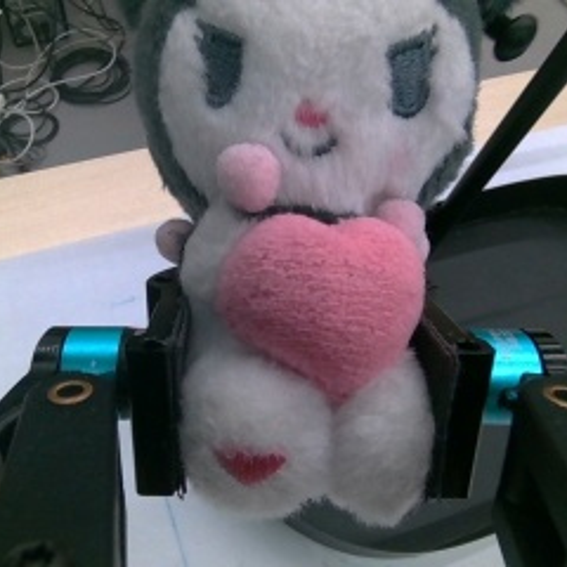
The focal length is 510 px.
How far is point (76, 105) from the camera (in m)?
1.414
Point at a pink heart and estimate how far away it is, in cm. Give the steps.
Pixel: (322, 282)
Opposite edges: (277, 361), (373, 218)
Size in the image = sqrt((373 - 277)^2 + (361 - 218)^2) = 172 px
Physical size: about 2.1 cm
Distance = focal length * physical size / size in the image = 510 * 2.1 / 172 = 6.2 cm
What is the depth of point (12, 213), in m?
0.328
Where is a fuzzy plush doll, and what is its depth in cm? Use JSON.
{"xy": [308, 95], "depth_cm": 6.2}
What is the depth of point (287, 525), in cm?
22.0
